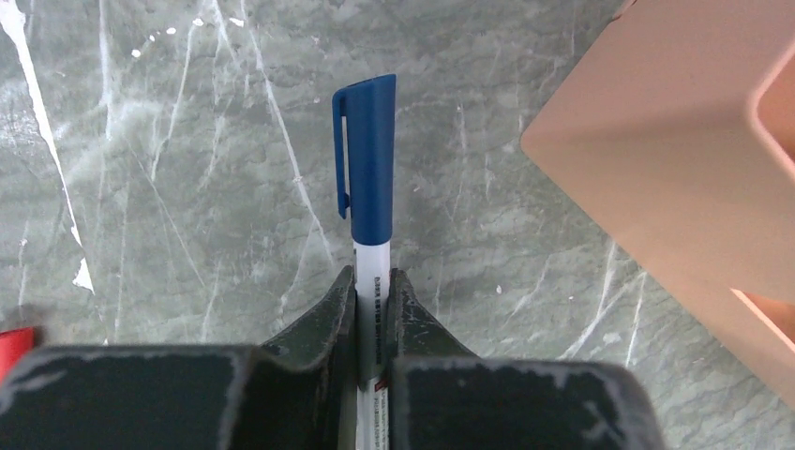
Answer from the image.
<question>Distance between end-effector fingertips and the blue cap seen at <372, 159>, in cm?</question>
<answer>Approx. 6.2 centimetres.</answer>
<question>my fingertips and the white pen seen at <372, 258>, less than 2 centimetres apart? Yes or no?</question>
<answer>No.</answer>
